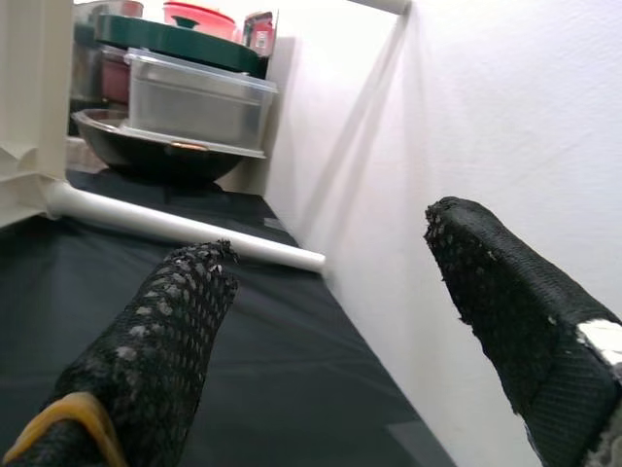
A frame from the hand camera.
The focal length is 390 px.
Comparing how far pixel [549, 159] and pixel [293, 328] are from the camera, the farther is pixel [293, 328].
Comparing how far pixel [349, 308] and pixel [488, 287] are from the camera, the farther is pixel [349, 308].
Comparing how far pixel [38, 113] and pixel [476, 14] are from the camera, the farther is pixel [38, 113].
Pixel [476, 14] and pixel [33, 260] sit about 52 cm from each other.
The camera depth at pixel [33, 260] is 43 cm.
